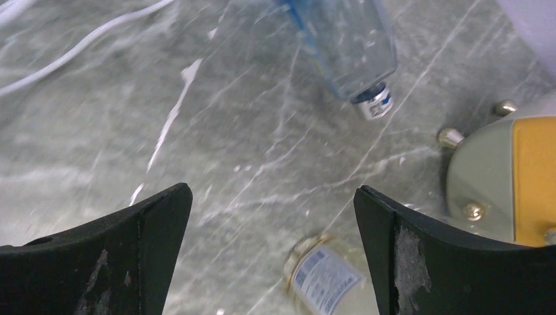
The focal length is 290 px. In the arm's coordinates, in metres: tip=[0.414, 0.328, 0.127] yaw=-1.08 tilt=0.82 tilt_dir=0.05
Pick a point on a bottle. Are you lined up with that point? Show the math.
Bottle: at (329, 285)
Going straight down, the gripper lands at: (222, 159)
Offset right in the picture ≈ 0.072 m
Offset up in the picture ≈ -0.102 m
Picture right, in the arm's axes = (cos(yaw), sin(yaw)) = (cos(-1.08), sin(-1.08)) = (0.471, -0.882)
Picture up, in the arm's axes = (-sin(yaw), cos(yaw)) = (0.882, 0.471)
Move = offset right × picture right + offset up × picture up = 0.072 × (0.471, -0.882) + (-0.102) × (0.882, 0.471) = (-0.056, -0.112) m
New position = tip + move = (0.414, 0.328) + (-0.056, -0.112) = (0.358, 0.216) m
Distance to move = √((-0.056)² + (-0.112)²) = 0.125 m
Lined up (within 0.02 m)? 0.125 ≥ 0.02, so no
